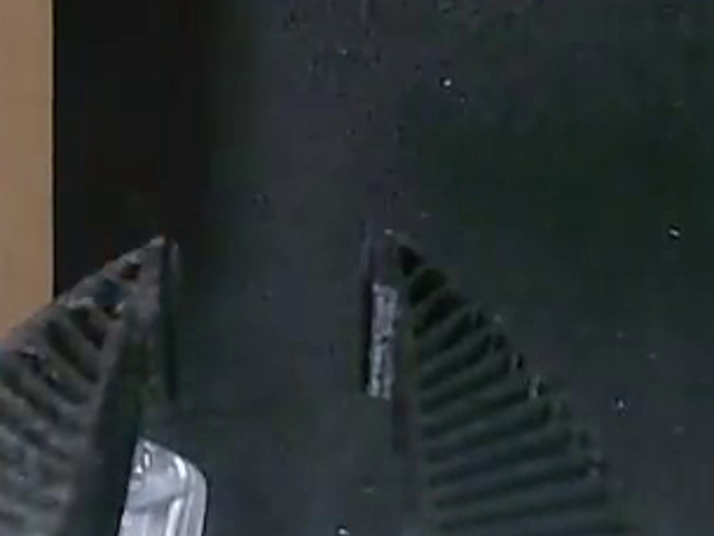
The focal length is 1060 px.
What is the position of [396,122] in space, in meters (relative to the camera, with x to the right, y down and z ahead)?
(0.007, -0.024, 0.179)

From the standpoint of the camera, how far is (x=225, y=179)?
178 mm

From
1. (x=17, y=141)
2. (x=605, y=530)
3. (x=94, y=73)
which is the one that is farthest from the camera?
(x=94, y=73)

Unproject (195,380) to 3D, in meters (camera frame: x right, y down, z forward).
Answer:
(-0.027, 0.019, 0.181)

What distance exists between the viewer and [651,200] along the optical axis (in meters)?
0.182

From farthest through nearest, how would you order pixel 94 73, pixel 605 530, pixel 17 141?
pixel 94 73, pixel 17 141, pixel 605 530

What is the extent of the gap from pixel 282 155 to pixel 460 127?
0.030m

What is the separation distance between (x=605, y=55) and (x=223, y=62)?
2.51 inches

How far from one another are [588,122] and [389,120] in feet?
0.108

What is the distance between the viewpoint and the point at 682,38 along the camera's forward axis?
0.589 ft

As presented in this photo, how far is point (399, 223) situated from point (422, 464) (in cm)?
8.4

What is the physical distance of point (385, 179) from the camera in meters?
0.180

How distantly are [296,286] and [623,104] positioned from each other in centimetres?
6.3

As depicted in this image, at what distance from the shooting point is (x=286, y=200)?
0.588ft

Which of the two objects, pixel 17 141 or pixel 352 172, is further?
pixel 352 172

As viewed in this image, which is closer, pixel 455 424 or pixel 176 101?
pixel 455 424

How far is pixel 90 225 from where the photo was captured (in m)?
0.177

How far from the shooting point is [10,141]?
0.461ft

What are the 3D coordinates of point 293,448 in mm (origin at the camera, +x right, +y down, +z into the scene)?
(-11, 30, 184)

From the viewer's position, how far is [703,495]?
0.619 ft

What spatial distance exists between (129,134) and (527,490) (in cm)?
10.3

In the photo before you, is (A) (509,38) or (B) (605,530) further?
(A) (509,38)

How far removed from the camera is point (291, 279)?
0.594 feet
